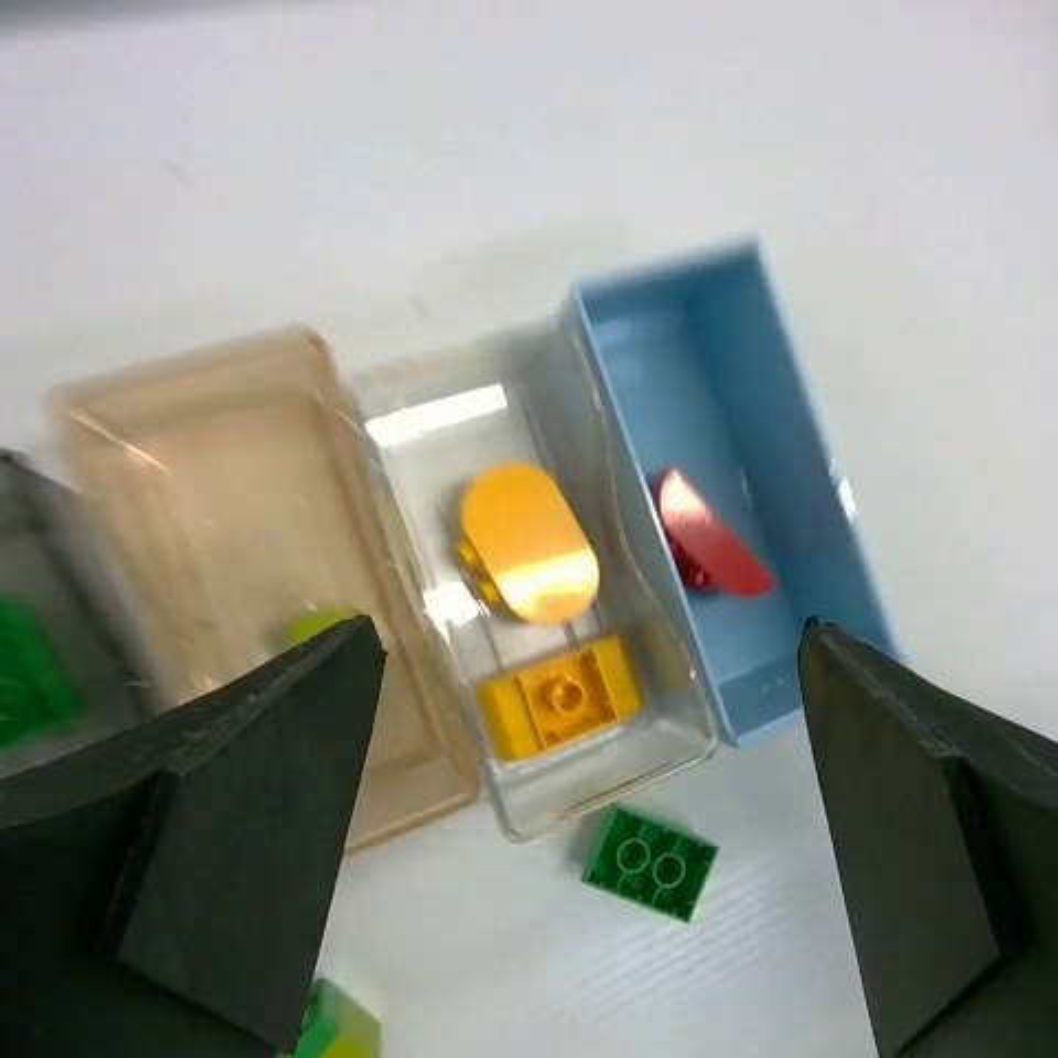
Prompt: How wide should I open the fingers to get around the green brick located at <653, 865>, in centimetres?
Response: Roughly 3.2 cm.

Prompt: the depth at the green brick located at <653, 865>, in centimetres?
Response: I'd estimate 33.3 cm.

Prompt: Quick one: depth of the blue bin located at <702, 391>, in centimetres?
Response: Depth: 36.8 cm.

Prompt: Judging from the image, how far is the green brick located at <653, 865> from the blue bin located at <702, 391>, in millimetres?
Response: About 193 mm apart.

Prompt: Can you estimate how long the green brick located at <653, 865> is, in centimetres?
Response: It's about 4.5 cm long.

